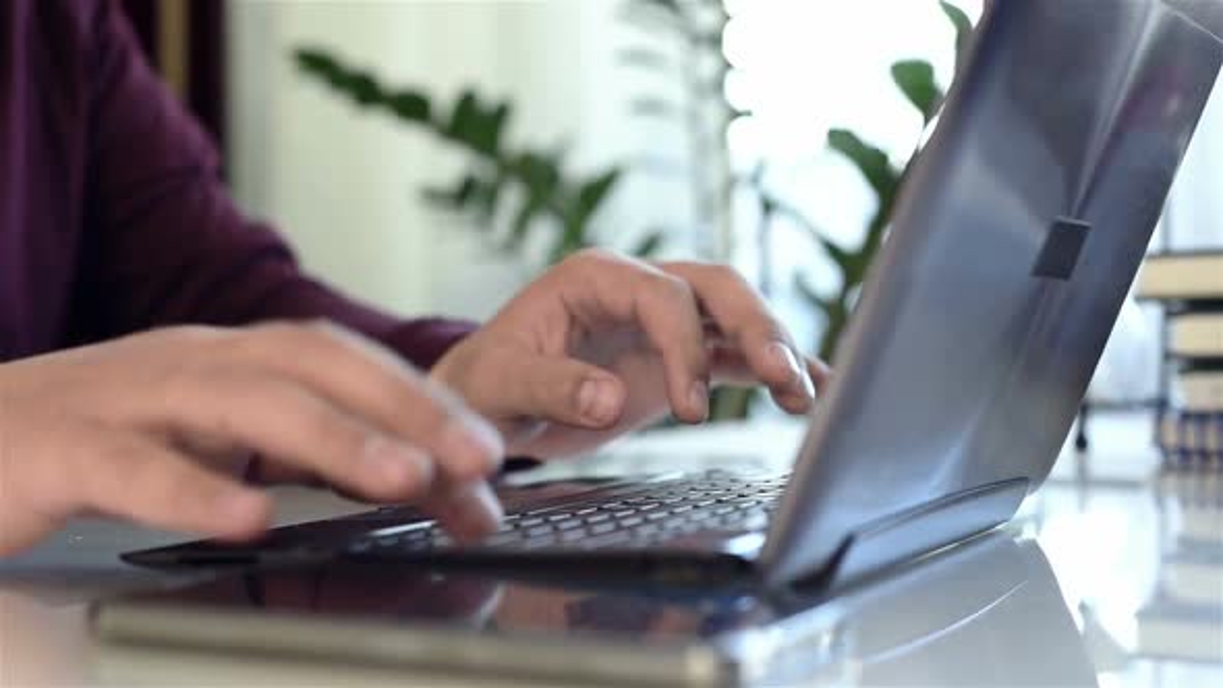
How far away does the laptop hinge sit from the point where this was shot? In inches, please. Round it. Return JSON.
Answer:
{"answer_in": 30}
How far into the scene is the laptop keyboard, counting from the camera? In inches, please. Round it. Return JSON.
Answer:
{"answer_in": 31}
If you measured from the camera, would the point at (473, 357) or the point at (751, 579) be closer? Return JSON.
Answer:
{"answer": "point at (751, 579)"}
Work out how far the laptop hinge at pixel (919, 531) is from the point at (751, 579). In inches, please. Round it. Return JSON.
Answer:
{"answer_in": 5}
Tell me the distance from the viewpoint to the point at (48, 469). In inches, please. Round it. Return JSON.
Answer:
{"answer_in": 29}
What's the z-distance of the point at (656, 568) from the camera? In inches, please. Round it. Return JSON.
Answer:
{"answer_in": 27}
